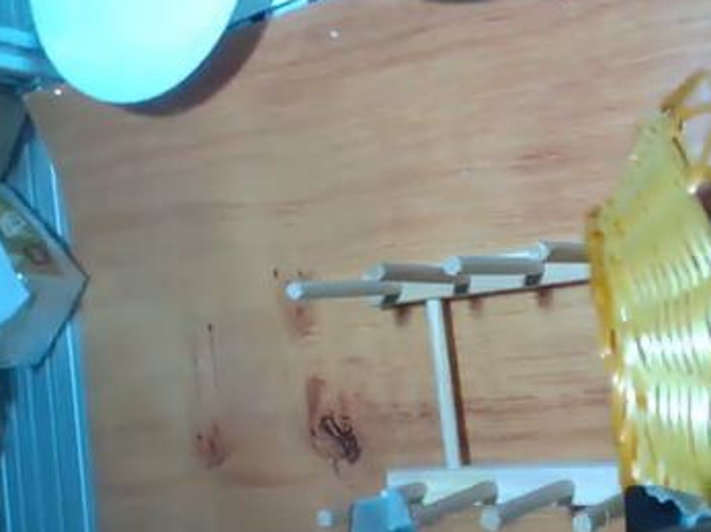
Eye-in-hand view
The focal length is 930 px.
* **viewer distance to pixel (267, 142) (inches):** 23.1
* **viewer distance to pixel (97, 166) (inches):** 26.3
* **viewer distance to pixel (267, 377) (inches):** 23.1
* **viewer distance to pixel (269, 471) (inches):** 23.1
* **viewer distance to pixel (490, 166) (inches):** 19.9
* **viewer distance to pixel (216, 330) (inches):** 24.0
